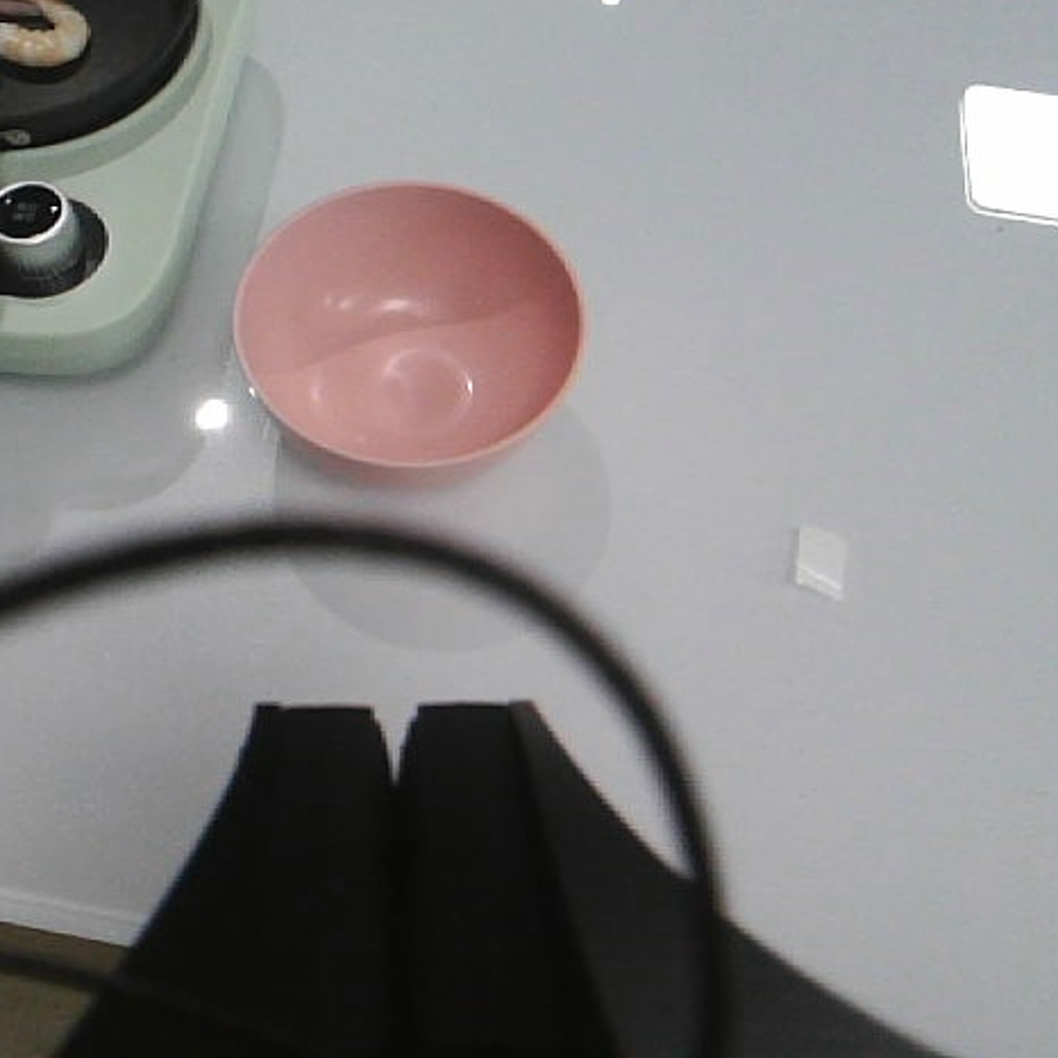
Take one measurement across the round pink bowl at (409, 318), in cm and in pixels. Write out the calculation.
Actual size ≈ 13.3 cm
Edge pixels: (234, 324), (582, 324)
Size in the image = 582 - 234 = 348 px
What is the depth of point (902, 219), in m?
0.522
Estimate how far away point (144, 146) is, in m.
0.462
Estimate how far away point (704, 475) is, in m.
0.457
